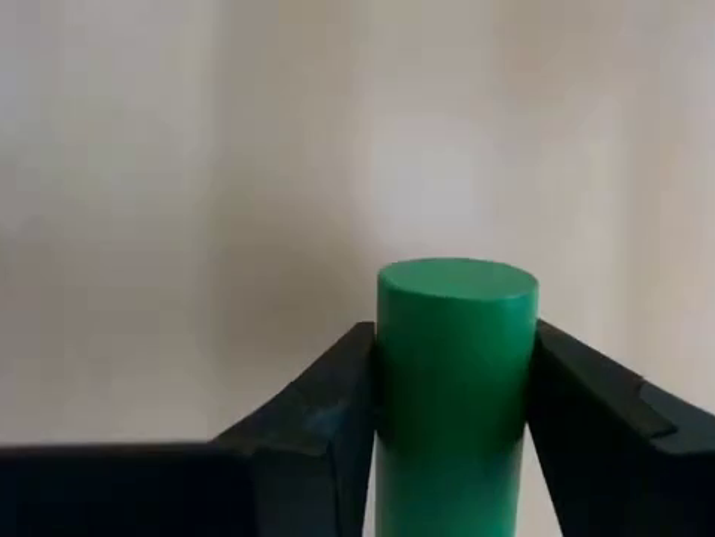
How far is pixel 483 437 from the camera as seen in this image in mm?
84

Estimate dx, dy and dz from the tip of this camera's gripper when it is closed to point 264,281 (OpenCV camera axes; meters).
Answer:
(-0.049, -0.015, 0.049)

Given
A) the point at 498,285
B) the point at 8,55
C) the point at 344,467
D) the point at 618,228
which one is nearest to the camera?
the point at 344,467

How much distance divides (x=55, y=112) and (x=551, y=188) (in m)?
0.157

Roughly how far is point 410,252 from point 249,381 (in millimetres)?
66

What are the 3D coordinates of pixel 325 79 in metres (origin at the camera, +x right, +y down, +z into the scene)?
(-0.010, -0.060, 0.156)

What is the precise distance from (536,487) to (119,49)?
0.198 m

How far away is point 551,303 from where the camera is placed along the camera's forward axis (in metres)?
0.167

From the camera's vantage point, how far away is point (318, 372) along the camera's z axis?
79 millimetres

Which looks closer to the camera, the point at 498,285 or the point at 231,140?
the point at 498,285

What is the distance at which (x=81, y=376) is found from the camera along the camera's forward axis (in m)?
0.153

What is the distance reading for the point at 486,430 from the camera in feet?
0.276

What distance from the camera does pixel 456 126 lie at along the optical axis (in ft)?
0.527

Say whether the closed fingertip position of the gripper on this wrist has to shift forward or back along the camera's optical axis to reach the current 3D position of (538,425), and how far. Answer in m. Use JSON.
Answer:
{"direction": "back", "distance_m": 0.019}

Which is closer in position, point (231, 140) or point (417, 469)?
point (417, 469)

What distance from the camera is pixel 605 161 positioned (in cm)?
16.7

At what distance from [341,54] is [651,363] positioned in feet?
0.509

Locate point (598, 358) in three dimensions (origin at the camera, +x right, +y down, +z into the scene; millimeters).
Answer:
(42, 16, 82)

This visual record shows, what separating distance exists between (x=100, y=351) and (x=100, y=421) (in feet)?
0.071

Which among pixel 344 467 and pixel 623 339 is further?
pixel 623 339

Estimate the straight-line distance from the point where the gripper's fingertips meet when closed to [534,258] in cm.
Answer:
7.5

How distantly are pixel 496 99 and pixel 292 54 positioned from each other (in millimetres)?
68

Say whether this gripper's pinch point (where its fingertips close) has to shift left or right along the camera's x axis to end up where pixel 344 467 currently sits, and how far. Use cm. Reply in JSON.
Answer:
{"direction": "left", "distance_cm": 2.1}

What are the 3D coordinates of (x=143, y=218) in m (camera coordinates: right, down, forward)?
(-0.064, -0.015, 0.153)

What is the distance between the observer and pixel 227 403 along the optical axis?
158 mm

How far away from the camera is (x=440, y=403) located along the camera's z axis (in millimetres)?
83

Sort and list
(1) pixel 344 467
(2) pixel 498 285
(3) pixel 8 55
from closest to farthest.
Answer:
1. (1) pixel 344 467
2. (2) pixel 498 285
3. (3) pixel 8 55
